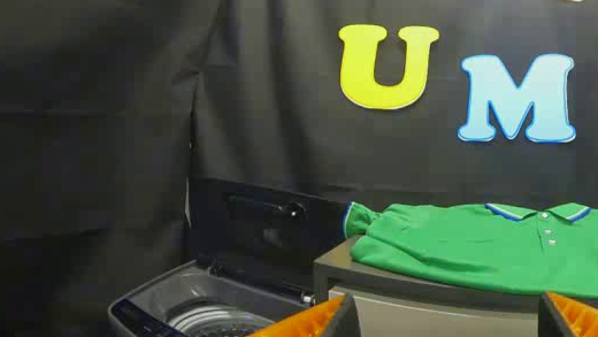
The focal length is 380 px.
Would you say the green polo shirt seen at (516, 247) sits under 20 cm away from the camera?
No
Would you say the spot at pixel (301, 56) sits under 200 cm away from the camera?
Yes
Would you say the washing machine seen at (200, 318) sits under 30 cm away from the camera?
No
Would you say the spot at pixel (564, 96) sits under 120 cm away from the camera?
Yes
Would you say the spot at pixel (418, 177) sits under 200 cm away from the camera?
Yes
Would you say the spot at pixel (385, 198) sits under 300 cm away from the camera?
Yes
